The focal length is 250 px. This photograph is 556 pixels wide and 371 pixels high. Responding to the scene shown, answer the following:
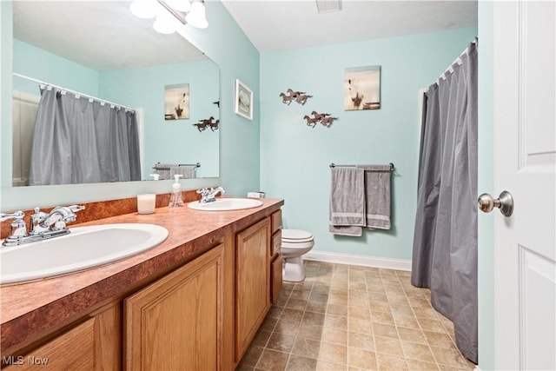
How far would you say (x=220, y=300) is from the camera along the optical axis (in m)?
0.94

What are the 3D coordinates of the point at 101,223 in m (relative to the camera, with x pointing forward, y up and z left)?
(0.92, -0.14, 0.66)

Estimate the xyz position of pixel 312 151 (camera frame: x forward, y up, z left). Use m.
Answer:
(2.74, 0.38, -0.38)

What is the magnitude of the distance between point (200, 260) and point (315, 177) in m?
2.07

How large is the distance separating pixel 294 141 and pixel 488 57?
1905 mm

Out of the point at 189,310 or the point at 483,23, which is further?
the point at 483,23

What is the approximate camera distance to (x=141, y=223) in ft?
3.09

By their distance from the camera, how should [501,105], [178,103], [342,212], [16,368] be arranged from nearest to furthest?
[16,368] → [501,105] → [178,103] → [342,212]

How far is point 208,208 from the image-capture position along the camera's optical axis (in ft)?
4.37

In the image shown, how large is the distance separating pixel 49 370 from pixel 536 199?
966 mm

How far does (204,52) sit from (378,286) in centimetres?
234

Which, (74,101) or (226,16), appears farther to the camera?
(226,16)

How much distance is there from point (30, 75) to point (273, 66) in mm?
2378

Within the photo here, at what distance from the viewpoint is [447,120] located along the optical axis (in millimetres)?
1695

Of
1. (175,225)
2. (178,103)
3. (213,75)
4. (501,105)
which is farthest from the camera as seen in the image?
(213,75)

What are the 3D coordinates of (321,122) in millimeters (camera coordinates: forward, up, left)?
(2695, 684, -470)

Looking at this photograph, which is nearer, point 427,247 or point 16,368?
point 16,368

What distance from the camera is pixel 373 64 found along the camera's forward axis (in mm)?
2545

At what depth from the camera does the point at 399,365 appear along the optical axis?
1263 millimetres

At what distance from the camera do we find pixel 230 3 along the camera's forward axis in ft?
6.67

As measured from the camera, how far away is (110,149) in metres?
1.10

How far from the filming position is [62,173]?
0.91 m

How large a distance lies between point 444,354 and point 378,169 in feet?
5.18
